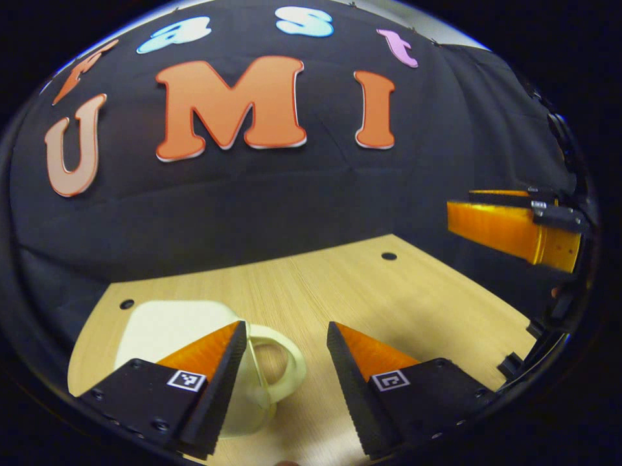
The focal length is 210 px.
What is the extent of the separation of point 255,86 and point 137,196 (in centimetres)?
45.8

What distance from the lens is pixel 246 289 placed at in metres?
0.604

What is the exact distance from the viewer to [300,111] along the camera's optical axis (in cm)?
47.3

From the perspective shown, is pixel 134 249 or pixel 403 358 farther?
pixel 134 249

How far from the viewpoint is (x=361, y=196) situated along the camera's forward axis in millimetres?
696

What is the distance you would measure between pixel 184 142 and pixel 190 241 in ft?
1.066

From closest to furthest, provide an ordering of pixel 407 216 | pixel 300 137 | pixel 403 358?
1. pixel 403 358
2. pixel 300 137
3. pixel 407 216

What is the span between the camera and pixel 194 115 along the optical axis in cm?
37.3

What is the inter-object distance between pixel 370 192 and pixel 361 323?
488 mm

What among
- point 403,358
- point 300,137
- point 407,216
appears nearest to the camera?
point 403,358

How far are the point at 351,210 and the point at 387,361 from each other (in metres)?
0.658

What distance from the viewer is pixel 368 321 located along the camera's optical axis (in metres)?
0.469

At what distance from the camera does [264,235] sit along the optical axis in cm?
63.7

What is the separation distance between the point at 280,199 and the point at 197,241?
289 mm

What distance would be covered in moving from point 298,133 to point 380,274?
0.544m

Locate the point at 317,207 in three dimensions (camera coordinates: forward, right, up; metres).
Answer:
(0.652, 0.023, 0.092)

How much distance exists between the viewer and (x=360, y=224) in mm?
763

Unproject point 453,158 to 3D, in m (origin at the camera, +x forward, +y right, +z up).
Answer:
(0.782, 0.719, 0.414)

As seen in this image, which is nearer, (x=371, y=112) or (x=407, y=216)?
(x=371, y=112)

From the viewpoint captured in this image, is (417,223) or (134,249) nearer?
(134,249)

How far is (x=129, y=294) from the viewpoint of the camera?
49.5 cm

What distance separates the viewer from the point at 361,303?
0.538m

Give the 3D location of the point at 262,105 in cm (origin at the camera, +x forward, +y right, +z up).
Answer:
(42.7, -11.3, 37.2)
